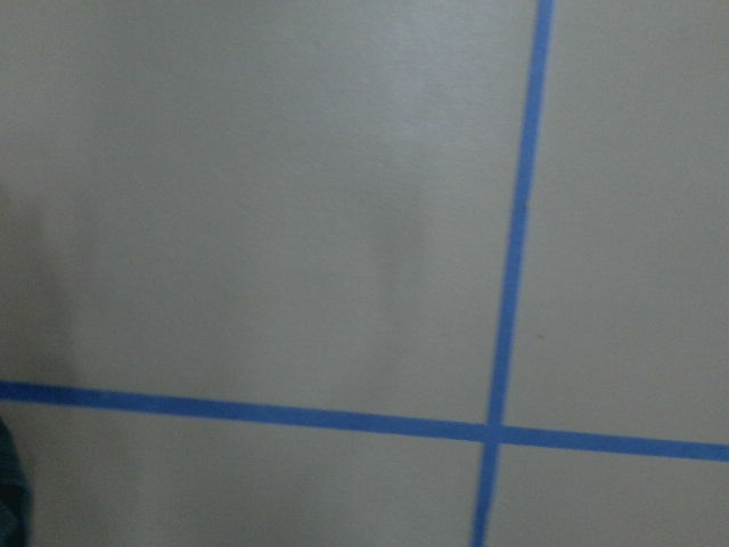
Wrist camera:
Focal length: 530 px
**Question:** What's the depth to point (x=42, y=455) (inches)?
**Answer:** Approximately 10.5 in

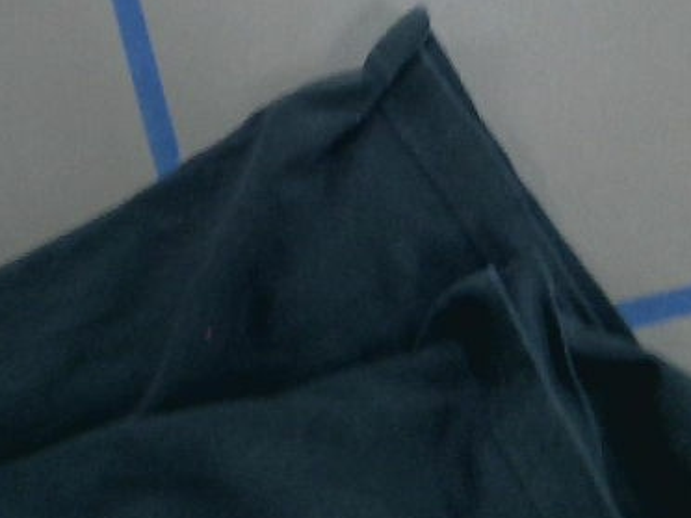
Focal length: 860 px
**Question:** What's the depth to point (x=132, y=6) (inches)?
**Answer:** Approximately 11.7 in

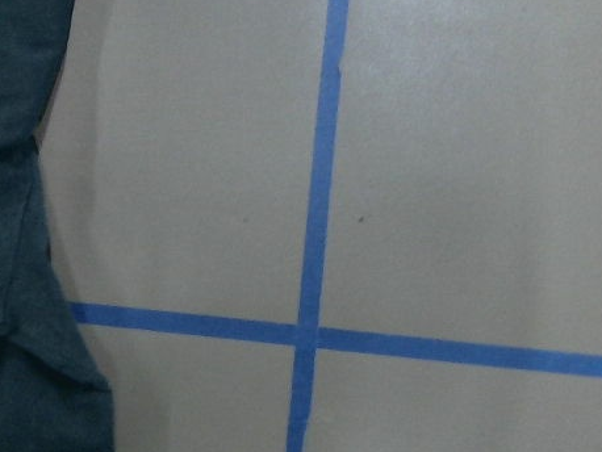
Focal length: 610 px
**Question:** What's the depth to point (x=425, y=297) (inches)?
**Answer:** Approximately 11.3 in

